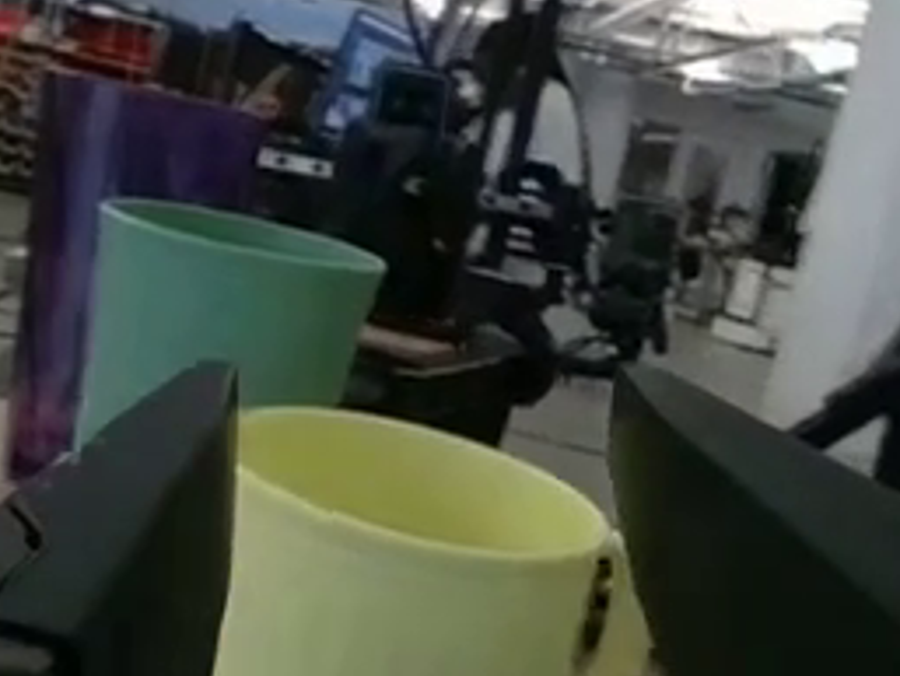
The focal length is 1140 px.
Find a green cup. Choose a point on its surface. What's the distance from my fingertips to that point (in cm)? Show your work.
Where the fingertips would meet: at (445, 420), depth: about 11.0 cm
Green cup: at (236, 288), depth: about 30.0 cm
Forward = object depth - fingertip depth = 30.0 - 11.0 = 19.0 cm
Right of the fingertips: about -3.8 cm
Down from the fingertips: about -0.2 cm
Straight-line distance = sqrt(forward^2 + right^2 + down^2) = sqrt(19.0^2 + (-3.8)^2 + (-0.2)^2) = 19.4 cm
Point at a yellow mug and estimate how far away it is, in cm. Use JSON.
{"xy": [439, 646], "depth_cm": 20.4}
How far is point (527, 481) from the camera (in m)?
0.27
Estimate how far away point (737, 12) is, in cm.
546.5
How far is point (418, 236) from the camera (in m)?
0.64
